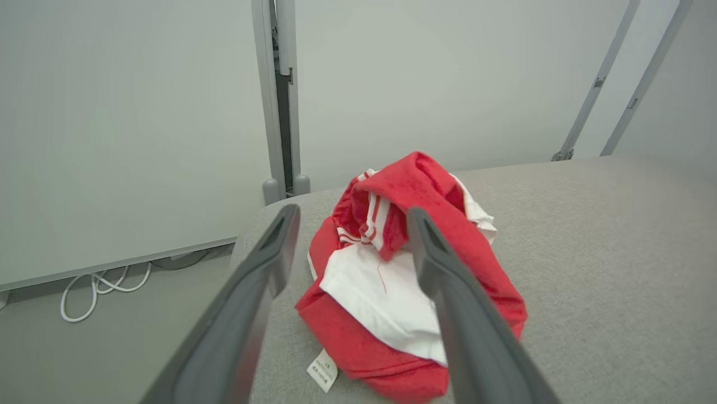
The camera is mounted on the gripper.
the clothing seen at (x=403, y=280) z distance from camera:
20.8 cm
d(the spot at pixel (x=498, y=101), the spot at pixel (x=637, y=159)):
37.3 cm
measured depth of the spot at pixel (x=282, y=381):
22.0 cm
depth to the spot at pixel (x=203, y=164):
60.3 cm
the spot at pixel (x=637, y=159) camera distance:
64.0 cm
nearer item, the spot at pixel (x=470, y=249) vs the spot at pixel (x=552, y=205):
the spot at pixel (x=470, y=249)
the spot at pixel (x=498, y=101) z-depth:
81.3 cm
